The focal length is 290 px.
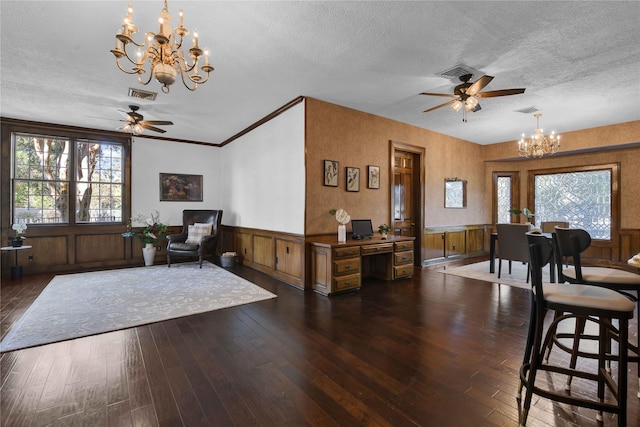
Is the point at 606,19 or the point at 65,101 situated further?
the point at 65,101

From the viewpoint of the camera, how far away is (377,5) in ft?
8.09

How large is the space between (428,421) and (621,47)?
4156 millimetres

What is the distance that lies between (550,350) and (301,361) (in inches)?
77.6

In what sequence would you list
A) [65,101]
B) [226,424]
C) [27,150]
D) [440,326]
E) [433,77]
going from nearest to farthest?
1. [226,424]
2. [440,326]
3. [433,77]
4. [65,101]
5. [27,150]

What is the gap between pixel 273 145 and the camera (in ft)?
17.5

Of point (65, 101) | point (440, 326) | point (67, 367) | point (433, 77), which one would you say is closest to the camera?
point (67, 367)

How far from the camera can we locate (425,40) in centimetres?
297

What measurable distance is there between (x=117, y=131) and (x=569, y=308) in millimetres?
7795

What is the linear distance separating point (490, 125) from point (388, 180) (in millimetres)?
2526

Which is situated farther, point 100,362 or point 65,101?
point 65,101

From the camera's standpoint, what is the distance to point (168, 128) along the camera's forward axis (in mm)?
6285

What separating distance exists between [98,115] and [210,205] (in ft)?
9.95

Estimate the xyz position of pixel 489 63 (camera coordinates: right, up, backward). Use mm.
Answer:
(1991, 1762, -3453)

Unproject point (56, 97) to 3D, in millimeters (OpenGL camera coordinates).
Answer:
(-4008, 1764, -4473)

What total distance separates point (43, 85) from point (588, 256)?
10.8m

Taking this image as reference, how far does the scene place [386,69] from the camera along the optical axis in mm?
3605

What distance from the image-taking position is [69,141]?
19.7ft

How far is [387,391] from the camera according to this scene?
6.38 ft

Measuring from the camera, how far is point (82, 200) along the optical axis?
6141 millimetres

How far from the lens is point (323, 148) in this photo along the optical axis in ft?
15.4

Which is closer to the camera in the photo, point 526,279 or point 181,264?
point 526,279

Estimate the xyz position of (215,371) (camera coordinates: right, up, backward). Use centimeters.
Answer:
(-79, -119, -221)
